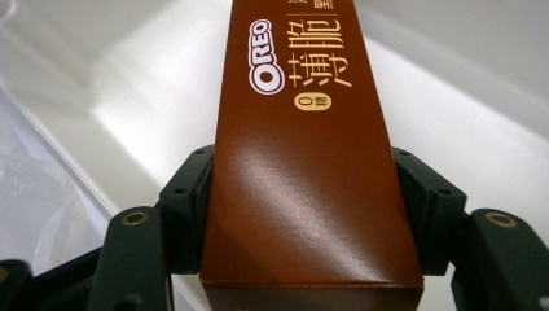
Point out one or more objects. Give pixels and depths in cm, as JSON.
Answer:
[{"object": "box", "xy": [304, 182], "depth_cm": 8.3}]

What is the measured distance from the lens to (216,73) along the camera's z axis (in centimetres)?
18.1

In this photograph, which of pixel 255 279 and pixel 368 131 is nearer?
pixel 255 279

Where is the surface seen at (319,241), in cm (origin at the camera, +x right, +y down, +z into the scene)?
(1.2, 2.3, 7.3)

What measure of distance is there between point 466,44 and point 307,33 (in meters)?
0.104

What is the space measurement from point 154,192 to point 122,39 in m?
0.115

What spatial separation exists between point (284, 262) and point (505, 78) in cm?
17.7

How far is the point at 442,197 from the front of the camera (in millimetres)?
68

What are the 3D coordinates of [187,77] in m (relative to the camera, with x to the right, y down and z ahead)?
(-0.056, -0.050, 0.181)

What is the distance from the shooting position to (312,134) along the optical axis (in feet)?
0.302

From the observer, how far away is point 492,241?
0.058 meters

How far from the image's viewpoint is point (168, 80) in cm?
18.1

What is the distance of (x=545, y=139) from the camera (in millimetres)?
154

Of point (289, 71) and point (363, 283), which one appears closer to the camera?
point (363, 283)

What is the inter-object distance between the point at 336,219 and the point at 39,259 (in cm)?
15.5

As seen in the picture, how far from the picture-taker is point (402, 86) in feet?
0.561

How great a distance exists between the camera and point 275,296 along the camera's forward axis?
0.070m

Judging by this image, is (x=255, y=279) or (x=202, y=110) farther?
(x=202, y=110)
